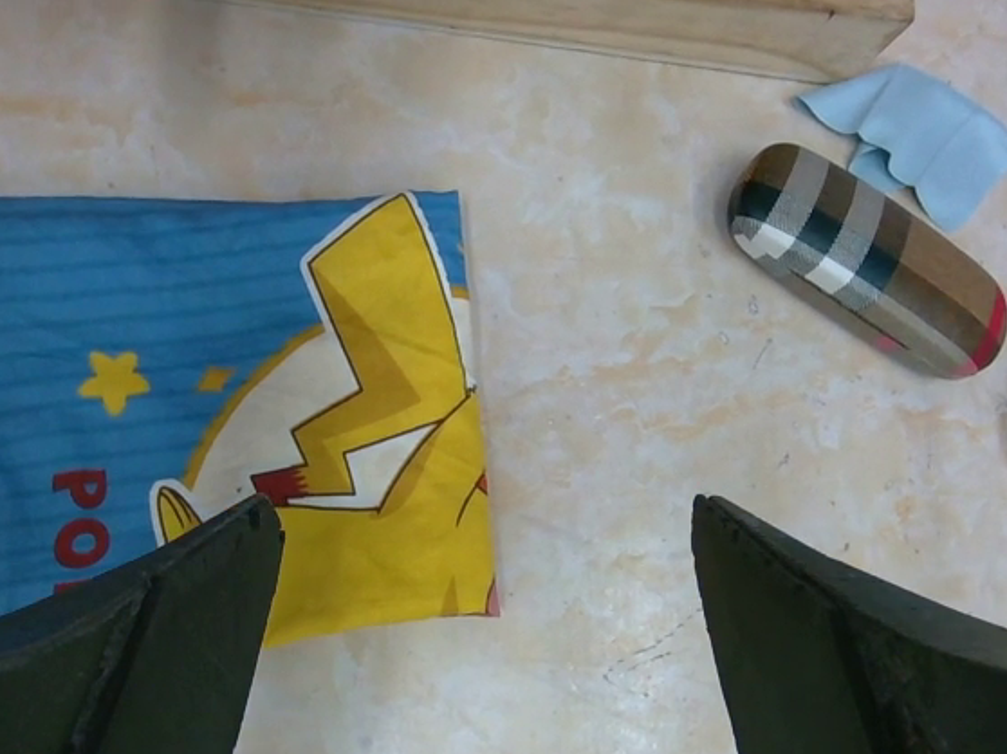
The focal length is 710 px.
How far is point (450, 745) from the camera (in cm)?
30.6
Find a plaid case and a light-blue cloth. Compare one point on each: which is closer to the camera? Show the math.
Plaid case: pixel (807, 220), depth ≈ 33.2 cm
Light-blue cloth: pixel (928, 136), depth ≈ 38.6 cm
Comparison: 33.2 < 38.6
Answer: plaid case
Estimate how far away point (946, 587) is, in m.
0.359
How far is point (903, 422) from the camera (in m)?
0.368
